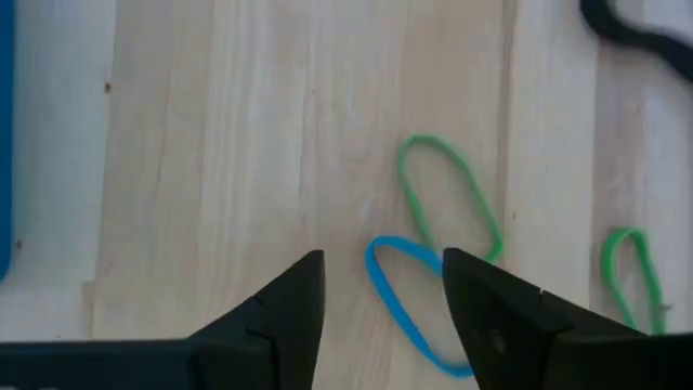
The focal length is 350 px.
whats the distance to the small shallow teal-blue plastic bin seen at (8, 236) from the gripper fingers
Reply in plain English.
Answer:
roughly 174 mm
